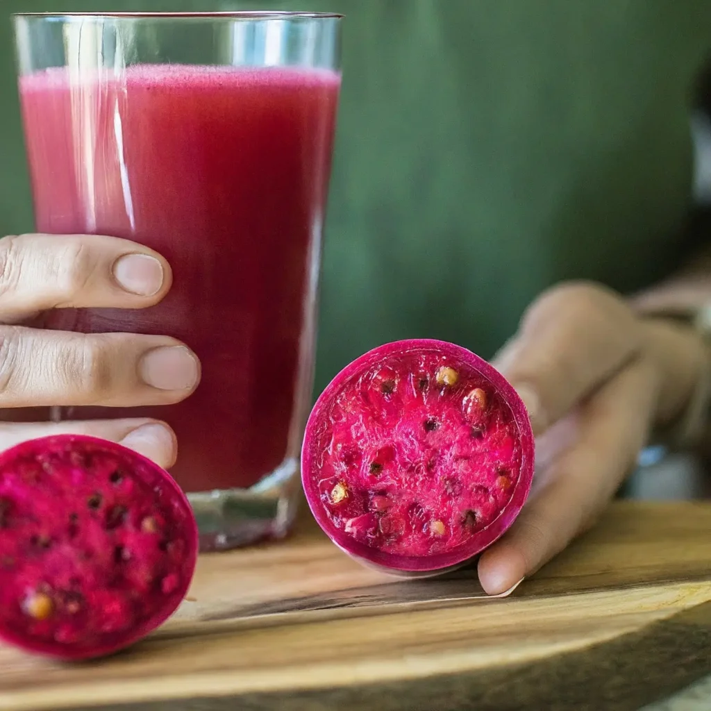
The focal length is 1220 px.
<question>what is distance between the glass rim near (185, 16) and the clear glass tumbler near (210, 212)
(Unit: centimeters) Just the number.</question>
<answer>4.3</answer>
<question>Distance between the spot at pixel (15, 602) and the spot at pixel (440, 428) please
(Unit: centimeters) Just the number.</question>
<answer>9.2</answer>
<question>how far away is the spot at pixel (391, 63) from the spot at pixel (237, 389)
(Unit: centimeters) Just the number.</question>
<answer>16.1</answer>
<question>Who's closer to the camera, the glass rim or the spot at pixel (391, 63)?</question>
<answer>glass rim</answer>
